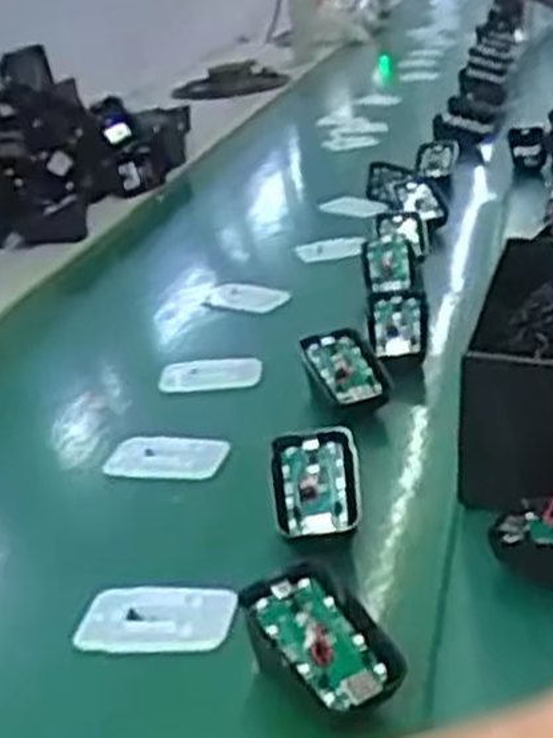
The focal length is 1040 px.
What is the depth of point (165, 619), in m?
0.48
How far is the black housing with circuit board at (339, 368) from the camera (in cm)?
66.6
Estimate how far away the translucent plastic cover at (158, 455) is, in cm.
62.4
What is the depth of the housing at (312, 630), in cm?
42.2
